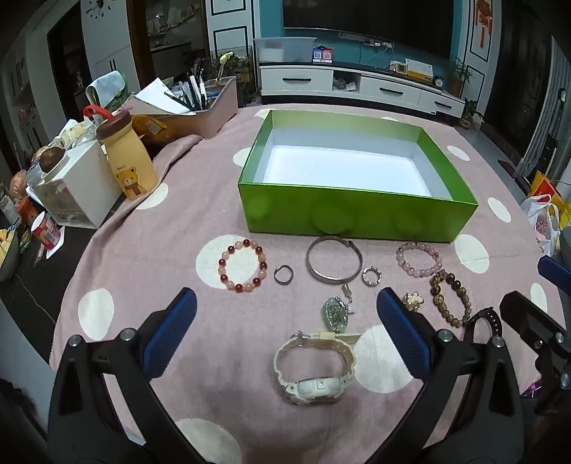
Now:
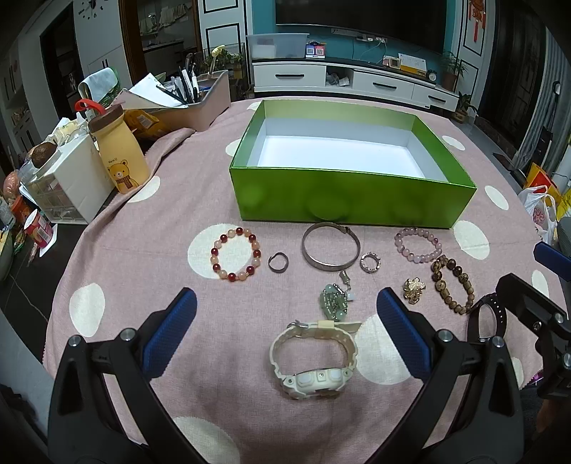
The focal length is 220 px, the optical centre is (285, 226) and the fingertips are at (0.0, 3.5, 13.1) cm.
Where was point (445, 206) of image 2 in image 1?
[447, 220]
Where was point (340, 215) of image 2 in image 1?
[344, 229]
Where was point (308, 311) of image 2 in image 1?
[311, 322]
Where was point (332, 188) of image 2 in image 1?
[337, 203]
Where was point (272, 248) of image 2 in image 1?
[278, 261]
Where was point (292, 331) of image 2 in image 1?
[295, 341]
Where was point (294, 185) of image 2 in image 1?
[300, 199]
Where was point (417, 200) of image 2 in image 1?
[420, 215]
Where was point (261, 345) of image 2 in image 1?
[266, 353]
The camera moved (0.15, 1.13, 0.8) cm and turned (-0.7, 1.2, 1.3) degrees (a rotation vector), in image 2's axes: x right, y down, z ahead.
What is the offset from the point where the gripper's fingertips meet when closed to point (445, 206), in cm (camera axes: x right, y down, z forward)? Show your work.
Same point in image 1: (447, 220)
Lens distortion: too large to triangulate
Depth ≈ 20.4 cm
Right of the camera ≈ 18.5 cm
Down from the camera ≈ -2.3 cm
Offset = (right, down, depth) - fingertips = (18.5, -2.3, 20.4) - (0.0, 3.5, 13.1) = (18.5, -5.8, 7.3) cm
If I closed now, would that point be between the fingertips? no
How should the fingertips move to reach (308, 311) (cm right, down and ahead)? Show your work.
Same point in image 1: (311, 322)
Lens distortion: small
Without the rotation = (311, 322) rotated by (0.7, -1.2, -1.3) degrees = (308, 318)
Shift in y = 318 - 311 = 7 px, too small to triangulate
Depth ≈ 18.3 cm
Right of the camera ≈ 2.0 cm
Down from the camera ≈ 7.5 cm
Offset = (right, down, depth) - fingertips = (2.0, 7.5, 18.3) - (0.0, 3.5, 13.1) = (2.0, 4.0, 5.2) cm
If I closed now, would that point be between the fingertips? no
